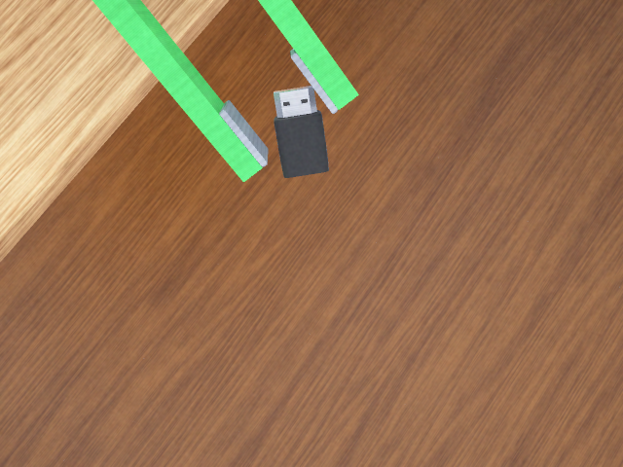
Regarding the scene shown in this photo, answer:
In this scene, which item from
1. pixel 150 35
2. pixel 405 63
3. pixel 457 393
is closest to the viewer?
pixel 150 35

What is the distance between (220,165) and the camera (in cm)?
121.0

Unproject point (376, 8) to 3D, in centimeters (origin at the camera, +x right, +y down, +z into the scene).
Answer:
(13.5, -47.0, 129.8)

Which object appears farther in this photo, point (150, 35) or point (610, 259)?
point (610, 259)

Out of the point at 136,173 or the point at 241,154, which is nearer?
the point at 241,154

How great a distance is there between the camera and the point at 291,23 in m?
0.196

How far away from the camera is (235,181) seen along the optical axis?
1.205 meters

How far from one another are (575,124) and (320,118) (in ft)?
3.951

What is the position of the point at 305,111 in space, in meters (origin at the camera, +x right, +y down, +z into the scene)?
(-0.002, -0.042, 0.215)

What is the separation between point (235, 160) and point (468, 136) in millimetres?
1112

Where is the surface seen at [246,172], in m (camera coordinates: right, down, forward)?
(-0.022, -0.021, 0.212)

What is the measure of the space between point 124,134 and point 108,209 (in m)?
0.151

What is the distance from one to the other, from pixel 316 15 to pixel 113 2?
116.2cm

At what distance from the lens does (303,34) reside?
0.198 metres

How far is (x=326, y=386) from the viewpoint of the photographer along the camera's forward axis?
3.739 ft

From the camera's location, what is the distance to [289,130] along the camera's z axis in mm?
214

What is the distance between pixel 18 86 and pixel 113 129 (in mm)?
85

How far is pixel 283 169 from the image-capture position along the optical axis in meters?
0.220

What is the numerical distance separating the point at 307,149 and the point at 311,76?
1.03 inches

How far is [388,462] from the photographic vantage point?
1.120 m

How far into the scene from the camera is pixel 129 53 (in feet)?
1.785

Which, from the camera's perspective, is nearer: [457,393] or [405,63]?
[457,393]

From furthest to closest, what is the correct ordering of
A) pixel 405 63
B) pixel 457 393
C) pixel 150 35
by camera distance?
pixel 405 63 > pixel 457 393 > pixel 150 35
